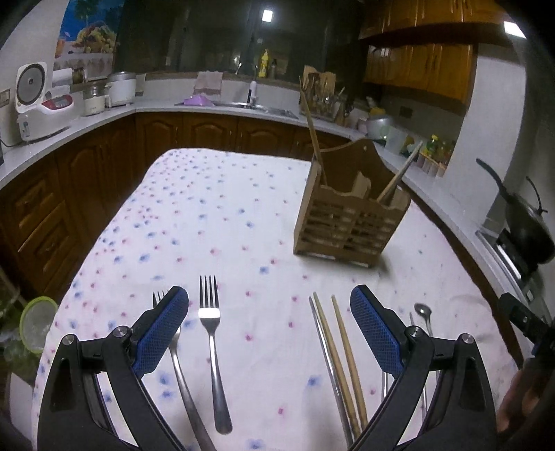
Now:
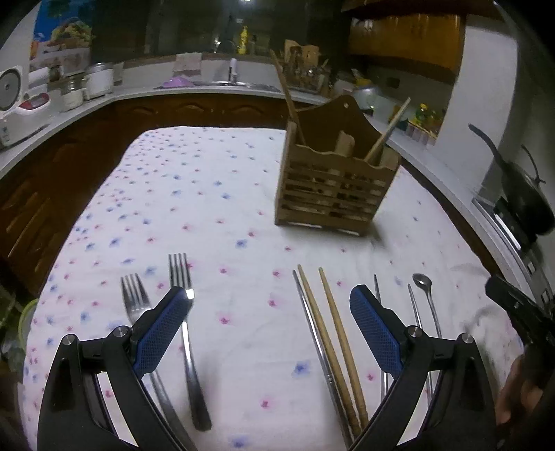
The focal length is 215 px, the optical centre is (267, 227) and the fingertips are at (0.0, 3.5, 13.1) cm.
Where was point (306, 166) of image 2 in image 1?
[326, 204]
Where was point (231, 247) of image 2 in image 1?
[255, 273]
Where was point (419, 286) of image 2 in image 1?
[420, 314]
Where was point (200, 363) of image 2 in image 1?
[225, 374]
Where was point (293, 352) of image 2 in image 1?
[307, 368]
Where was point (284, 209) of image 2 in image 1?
[303, 241]
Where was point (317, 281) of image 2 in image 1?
[329, 307]
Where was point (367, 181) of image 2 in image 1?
[379, 219]
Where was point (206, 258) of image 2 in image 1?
[232, 281]
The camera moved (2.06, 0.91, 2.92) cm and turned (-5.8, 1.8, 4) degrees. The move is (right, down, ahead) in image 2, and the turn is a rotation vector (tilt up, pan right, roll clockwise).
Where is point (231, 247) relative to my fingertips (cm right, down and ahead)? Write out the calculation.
Same point in image 1: (255, 273)
Lens distortion: small
Corrected for the turn = (255, 273) rotated by (5.8, -1.8, -4) degrees = (251, 252)
Parallax in x = 251 − 231 = 20 px
Pixels from centre = 251 − 267 = -16 px
Depth = (focal length × move right − pixels from centre × move ahead) / parallax = (215 × 2.06 − (-16) × 2.92) / 20 = (442.9 − (-46.72)) / 20 = 489.62 / 20 = 24.5 cm
Right of the camera = (x − centre x) × depth / focal length = (231 − 267) × 24.5 / 215 = -4.1 cm
Down from the camera = (y − centre y) × depth / focal length = (247 − 227) × 24.5 / 215 = 2.3 cm
From the fingertips = (right, down, depth) − fingertips = (-4.1, 2.3, 24.5) − (0.0, 3.5, 13.1) = (-4.1, -1.2, 11.4) cm
Between the fingers? no
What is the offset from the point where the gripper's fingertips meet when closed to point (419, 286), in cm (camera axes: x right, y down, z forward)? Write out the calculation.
Same point in image 1: (420, 314)
Lens distortion: too large to triangulate
Estimated depth ≈ 24.3 cm
Right of the camera ≈ 22.0 cm
Down from the camera ≈ 8.4 cm
From the fingertips = (right, down, depth) − fingertips = (22.0, 8.4, 24.3) − (0.0, 3.5, 13.1) = (22.0, 4.9, 11.2) cm
Between the fingers? no
